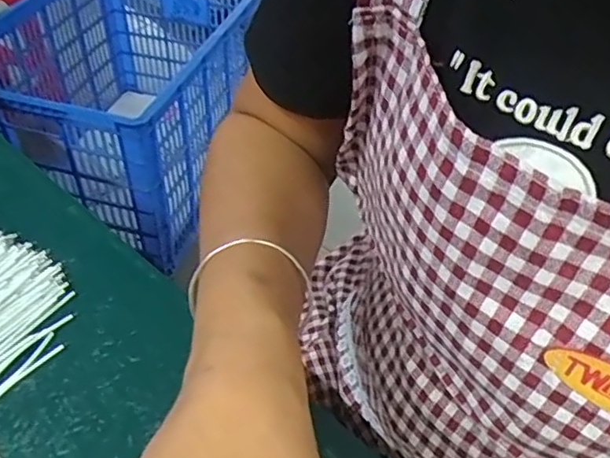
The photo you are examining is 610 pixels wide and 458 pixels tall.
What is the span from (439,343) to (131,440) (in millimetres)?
156

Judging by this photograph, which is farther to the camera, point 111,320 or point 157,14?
point 157,14

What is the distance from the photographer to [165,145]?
1086mm

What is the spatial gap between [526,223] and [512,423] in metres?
0.10

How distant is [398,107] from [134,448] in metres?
0.20

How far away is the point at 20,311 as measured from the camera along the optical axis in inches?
13.08

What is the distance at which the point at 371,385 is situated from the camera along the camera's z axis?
36.4 cm

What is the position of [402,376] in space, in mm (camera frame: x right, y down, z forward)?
(55, 83, 335)

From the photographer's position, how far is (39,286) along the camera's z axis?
0.34 meters

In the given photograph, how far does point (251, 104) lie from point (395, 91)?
14.9cm

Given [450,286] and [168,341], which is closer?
[450,286]

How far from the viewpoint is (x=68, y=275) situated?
354mm

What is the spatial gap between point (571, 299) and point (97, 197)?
1.09 metres

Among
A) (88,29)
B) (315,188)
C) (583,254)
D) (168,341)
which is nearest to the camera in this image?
(583,254)

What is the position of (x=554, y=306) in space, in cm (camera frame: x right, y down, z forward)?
(8.6, 2.7, 20.9)

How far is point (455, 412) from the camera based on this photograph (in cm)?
30.8

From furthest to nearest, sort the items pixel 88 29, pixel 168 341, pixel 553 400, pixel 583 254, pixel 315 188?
pixel 88 29, pixel 315 188, pixel 168 341, pixel 553 400, pixel 583 254

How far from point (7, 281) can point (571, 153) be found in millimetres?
305

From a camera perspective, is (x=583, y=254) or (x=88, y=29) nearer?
(x=583, y=254)

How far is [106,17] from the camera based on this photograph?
156.7 cm

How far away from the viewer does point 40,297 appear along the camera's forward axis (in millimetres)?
339

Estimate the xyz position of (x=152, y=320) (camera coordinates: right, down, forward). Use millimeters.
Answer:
(-87, 52, 334)

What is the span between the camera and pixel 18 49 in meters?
1.35
